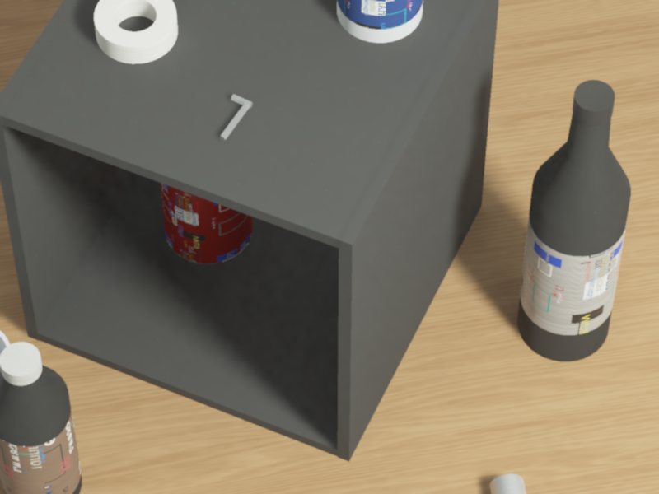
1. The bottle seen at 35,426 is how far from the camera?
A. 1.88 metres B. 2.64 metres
A.
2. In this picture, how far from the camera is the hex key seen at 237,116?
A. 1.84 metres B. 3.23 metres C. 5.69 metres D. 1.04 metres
A.
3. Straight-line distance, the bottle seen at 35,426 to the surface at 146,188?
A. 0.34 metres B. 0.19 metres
A.
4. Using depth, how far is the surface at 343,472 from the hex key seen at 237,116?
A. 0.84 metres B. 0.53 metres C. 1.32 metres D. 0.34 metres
D.
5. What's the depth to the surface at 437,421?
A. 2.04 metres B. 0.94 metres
A.
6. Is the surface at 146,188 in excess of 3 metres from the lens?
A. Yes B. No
B.
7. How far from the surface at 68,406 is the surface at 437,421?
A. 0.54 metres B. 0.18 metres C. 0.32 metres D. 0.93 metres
C.
